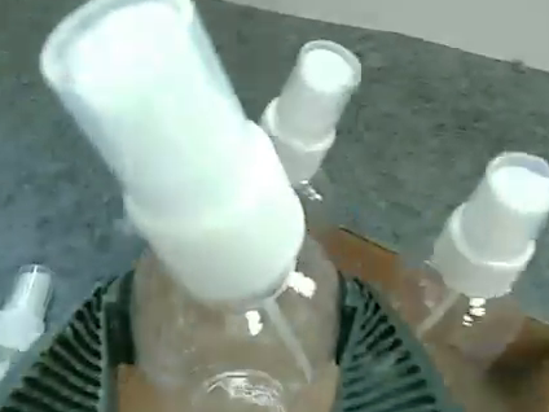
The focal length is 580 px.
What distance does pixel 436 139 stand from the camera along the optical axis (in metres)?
0.332

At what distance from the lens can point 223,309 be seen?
0.101 meters

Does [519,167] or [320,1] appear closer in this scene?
[519,167]

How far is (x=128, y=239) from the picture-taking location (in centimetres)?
29.2

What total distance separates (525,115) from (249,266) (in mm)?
296

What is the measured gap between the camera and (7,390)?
8.2 centimetres

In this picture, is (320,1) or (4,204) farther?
(320,1)

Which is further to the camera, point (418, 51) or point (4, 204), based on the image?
point (418, 51)

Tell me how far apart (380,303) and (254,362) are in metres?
0.026

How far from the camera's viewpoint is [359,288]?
117 mm

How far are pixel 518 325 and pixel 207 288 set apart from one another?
122 mm

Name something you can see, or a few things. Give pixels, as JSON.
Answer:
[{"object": "clear bottle", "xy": [218, 386]}]

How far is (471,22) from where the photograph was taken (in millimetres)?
359

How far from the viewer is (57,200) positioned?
11.97 inches

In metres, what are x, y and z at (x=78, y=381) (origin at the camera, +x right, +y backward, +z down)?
(-0.029, -0.087, 0.026)

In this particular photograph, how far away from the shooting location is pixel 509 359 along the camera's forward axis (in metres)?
0.248

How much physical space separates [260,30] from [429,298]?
0.255m

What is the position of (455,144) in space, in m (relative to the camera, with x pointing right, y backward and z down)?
(0.101, -0.330, -0.035)
